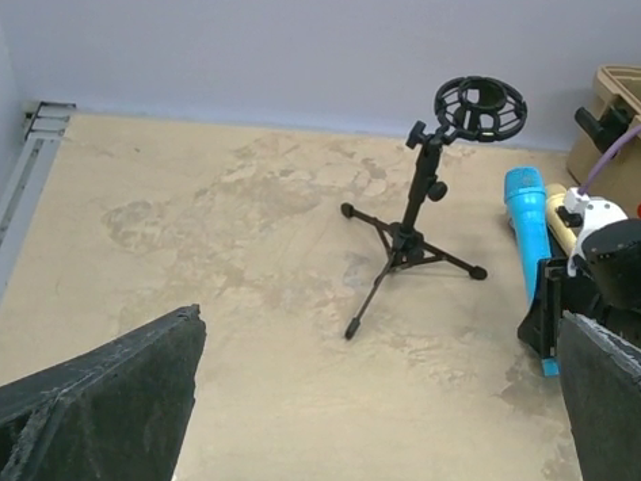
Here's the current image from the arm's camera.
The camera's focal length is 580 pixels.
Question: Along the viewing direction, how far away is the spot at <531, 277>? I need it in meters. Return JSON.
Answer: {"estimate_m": 0.580}

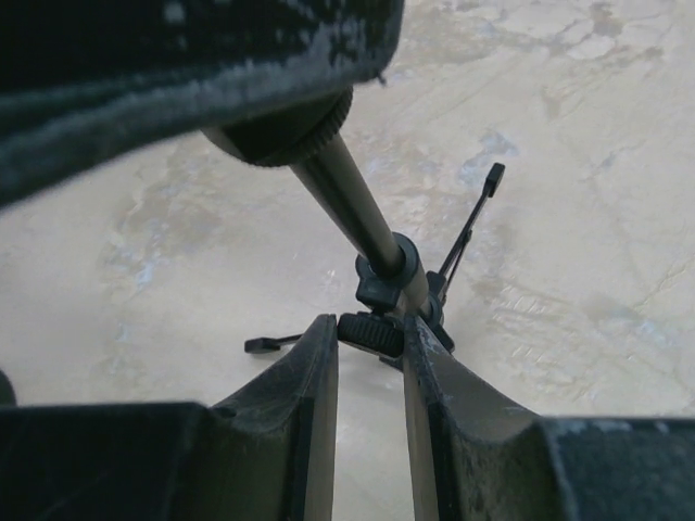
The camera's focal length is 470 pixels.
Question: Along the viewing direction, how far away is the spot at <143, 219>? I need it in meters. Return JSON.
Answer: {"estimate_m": 0.371}

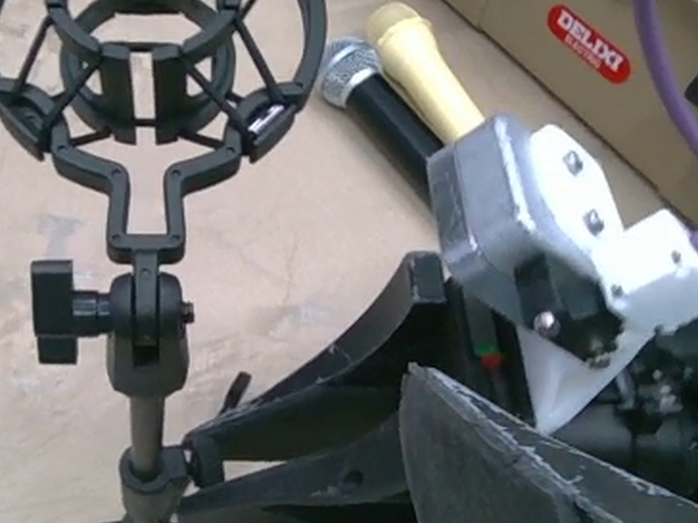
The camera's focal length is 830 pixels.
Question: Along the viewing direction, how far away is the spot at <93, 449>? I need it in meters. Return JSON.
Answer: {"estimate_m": 0.435}

